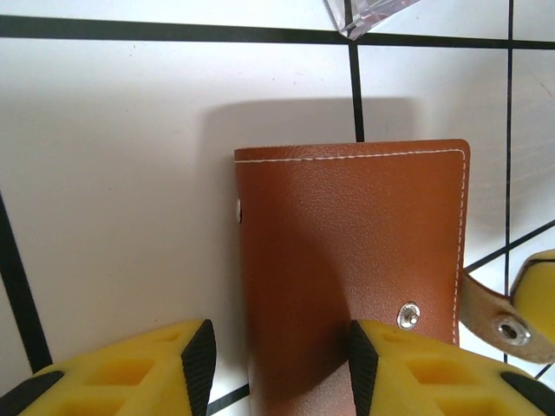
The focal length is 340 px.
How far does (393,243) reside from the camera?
97 millimetres

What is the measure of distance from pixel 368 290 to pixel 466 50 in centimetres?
11.2

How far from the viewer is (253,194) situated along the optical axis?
0.078 meters

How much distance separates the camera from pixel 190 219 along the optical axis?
0.289 ft

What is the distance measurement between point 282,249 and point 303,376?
0.118 feet

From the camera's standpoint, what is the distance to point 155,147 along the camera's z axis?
81 millimetres

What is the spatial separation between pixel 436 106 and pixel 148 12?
10.8 centimetres

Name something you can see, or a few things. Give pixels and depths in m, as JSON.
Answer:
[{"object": "card holder", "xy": [347, 225], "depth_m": 0.089}]

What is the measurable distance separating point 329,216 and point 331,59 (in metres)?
0.052

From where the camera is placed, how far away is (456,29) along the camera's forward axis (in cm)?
13.5

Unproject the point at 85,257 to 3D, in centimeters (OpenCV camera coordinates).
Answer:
(-4.3, 1.1, 7.6)

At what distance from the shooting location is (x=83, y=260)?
0.076 meters

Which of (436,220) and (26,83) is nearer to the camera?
(26,83)

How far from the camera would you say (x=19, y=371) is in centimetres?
7.2

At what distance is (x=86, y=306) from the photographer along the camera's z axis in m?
0.078

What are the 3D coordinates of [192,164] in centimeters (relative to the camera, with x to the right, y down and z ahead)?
(-2.1, -1.2, 8.6)

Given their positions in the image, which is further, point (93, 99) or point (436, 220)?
point (436, 220)
